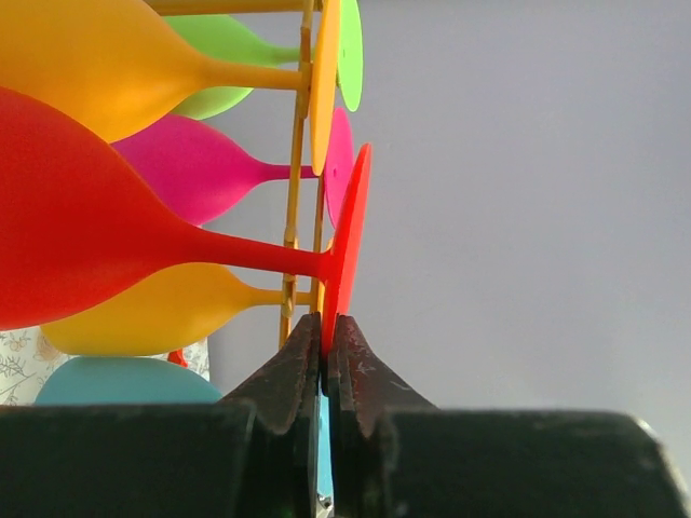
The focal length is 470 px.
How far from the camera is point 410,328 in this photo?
836 millimetres

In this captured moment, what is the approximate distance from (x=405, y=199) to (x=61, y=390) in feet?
2.02

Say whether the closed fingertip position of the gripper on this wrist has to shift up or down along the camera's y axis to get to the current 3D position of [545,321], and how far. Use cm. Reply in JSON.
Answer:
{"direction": "down", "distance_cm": 8.6}

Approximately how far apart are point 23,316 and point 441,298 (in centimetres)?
75.7

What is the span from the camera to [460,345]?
2.718ft

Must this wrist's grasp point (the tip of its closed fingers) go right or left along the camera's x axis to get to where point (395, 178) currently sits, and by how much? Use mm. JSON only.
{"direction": "right", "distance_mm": 90}

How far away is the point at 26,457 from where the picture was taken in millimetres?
31

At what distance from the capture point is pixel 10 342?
0.44m

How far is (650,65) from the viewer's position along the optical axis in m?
0.70

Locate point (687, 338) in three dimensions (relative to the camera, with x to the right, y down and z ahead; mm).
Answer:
(564, 131, 768)

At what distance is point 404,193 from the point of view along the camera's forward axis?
794mm

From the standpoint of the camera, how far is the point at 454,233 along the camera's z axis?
794 millimetres

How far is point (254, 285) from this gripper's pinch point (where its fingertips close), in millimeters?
736

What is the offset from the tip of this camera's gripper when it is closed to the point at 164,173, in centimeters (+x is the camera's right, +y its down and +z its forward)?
(-10.4, -7.2, 12.9)

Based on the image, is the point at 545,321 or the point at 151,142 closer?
the point at 151,142

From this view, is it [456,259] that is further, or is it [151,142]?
[456,259]

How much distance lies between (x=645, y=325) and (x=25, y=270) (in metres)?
0.89

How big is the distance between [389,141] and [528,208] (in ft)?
0.84

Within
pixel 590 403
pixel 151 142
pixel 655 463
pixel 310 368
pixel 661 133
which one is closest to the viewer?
pixel 655 463

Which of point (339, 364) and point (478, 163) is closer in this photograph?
point (339, 364)

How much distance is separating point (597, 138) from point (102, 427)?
0.84 metres

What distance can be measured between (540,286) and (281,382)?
2.563ft

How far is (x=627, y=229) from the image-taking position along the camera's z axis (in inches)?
29.59

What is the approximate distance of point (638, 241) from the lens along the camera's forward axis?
0.75 metres

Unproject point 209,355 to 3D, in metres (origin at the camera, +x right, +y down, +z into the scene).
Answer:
(-0.266, 0.190, 0.903)

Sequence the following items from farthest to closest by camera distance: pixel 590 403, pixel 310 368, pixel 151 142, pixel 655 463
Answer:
pixel 590 403 → pixel 151 142 → pixel 310 368 → pixel 655 463

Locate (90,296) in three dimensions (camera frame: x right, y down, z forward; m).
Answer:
(-0.060, 0.009, 0.106)
